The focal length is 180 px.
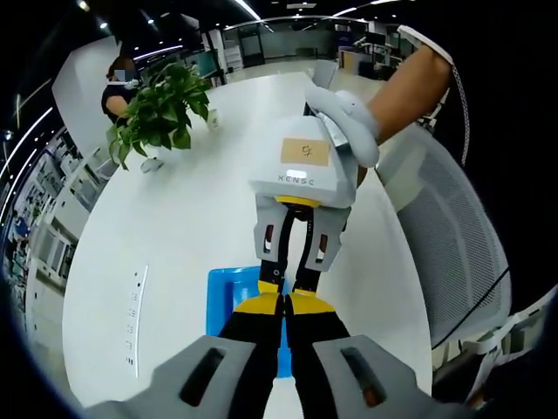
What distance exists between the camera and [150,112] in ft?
1.20

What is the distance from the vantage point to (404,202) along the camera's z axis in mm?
397

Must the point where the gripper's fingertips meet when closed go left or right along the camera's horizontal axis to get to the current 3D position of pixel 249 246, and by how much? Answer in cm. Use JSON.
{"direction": "left", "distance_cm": 6.6}

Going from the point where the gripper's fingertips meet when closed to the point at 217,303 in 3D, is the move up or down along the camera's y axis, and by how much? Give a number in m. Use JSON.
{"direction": "down", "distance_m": 0.090}

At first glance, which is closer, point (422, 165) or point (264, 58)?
point (422, 165)

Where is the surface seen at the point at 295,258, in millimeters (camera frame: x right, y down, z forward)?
(22, 86, 319)

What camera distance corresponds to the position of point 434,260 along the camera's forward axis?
264 mm

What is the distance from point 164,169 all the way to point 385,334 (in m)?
0.79

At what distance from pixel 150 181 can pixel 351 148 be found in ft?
2.28

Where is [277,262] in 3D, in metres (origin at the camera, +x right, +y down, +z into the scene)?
(-0.004, 0.048, 0.166)

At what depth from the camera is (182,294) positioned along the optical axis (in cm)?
29.4

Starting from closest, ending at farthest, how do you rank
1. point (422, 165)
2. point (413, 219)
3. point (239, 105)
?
point (422, 165)
point (413, 219)
point (239, 105)

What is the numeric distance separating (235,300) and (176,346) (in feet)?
0.53

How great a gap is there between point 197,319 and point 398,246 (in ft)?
1.30

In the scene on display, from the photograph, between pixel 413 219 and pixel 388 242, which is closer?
pixel 388 242

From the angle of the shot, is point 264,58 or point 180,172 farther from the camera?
point 264,58

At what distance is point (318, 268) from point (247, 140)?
21.30 inches

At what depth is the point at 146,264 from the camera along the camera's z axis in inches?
13.41

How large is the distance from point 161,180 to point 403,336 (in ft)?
2.51

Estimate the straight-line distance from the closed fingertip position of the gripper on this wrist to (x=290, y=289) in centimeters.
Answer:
18.5

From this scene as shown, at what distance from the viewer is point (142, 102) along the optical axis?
0.36 metres

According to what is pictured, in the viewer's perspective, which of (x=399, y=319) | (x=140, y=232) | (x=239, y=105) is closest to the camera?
(x=399, y=319)

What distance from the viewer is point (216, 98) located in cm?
105.7

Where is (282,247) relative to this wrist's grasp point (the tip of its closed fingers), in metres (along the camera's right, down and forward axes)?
(-0.004, -0.024, 0.054)

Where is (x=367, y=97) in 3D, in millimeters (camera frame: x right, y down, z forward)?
(1518, -2020, 2587)

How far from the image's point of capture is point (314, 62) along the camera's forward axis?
4.33m

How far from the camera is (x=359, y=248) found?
313 mm
